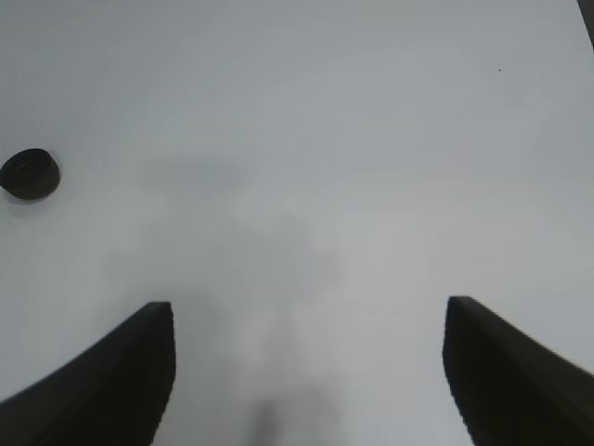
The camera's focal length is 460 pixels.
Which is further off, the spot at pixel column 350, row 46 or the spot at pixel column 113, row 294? the spot at pixel column 350, row 46
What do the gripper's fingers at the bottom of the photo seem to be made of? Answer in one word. Plastic
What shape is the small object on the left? It is short and round, like a small cylinder.
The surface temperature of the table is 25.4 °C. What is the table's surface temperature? 25.4 °C
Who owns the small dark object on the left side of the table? Can't tell from the photo.
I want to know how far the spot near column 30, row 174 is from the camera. about 15.4 in
